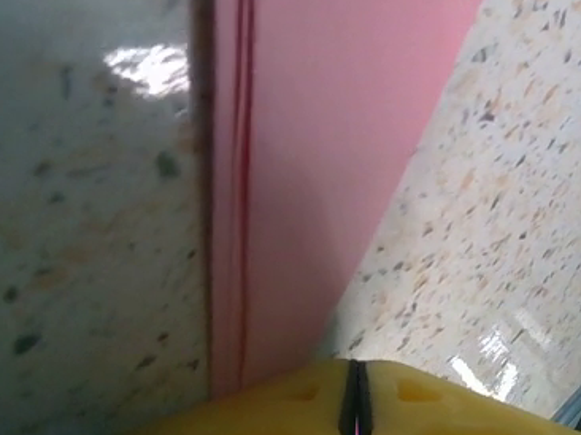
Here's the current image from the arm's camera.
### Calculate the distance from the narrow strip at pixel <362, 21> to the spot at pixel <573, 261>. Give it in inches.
4.8 inches

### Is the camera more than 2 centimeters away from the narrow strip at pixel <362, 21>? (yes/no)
Yes

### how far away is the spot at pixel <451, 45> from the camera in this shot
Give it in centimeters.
7.2 centimeters

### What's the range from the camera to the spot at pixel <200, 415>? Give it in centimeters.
7.4 centimeters

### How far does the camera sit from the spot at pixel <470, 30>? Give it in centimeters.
7.4 centimeters

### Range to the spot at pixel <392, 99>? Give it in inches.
2.8 inches

